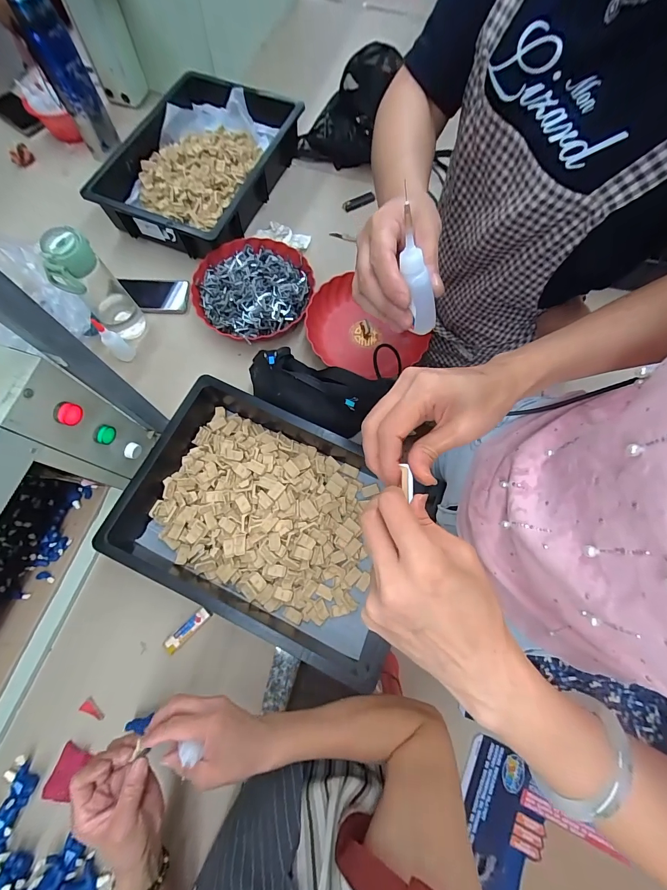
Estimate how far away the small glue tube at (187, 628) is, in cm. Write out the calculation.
Edges: (166, 650), (206, 610)
Actual size ≈ 8.8 cm
Apparent size = √((206 - 166)² + (650 - 610)²) = 57 px
Focal length ≈ 350 px
Distance = focal length · actual size / apparent size = 350 · 8.8 / 57 = 54.0 cm
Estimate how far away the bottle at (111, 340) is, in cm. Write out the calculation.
Edges: (91, 321), (135, 356)
Actual size ≈ 10.6 cm
Apparent size = √((135 - 91)² + (356 - 321)²) = 56 px
Distance = focal length · actual size / apparent size = 350 · 10.6 / 56 = 66.2 cm
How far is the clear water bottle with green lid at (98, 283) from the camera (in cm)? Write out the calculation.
Edges: (46, 230), (132, 340)
Actual size ≈ 25.2 cm
Apparent size = √((132 - 46)² + (340 - 230)²) = 140 px
Distance = focal length · actual size / apparent size = 350 · 25.2 / 140 = 63.0 cm
